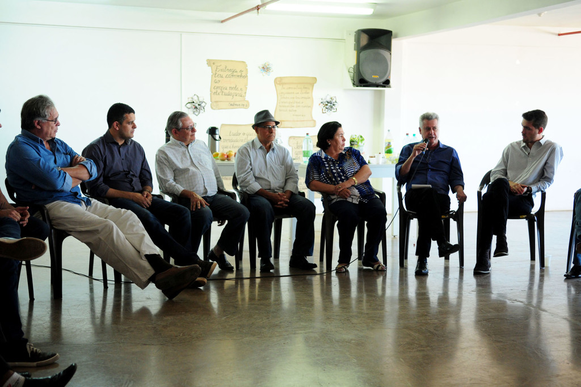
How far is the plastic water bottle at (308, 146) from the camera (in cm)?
585.5
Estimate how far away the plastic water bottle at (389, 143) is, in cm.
569.1
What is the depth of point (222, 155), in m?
5.234
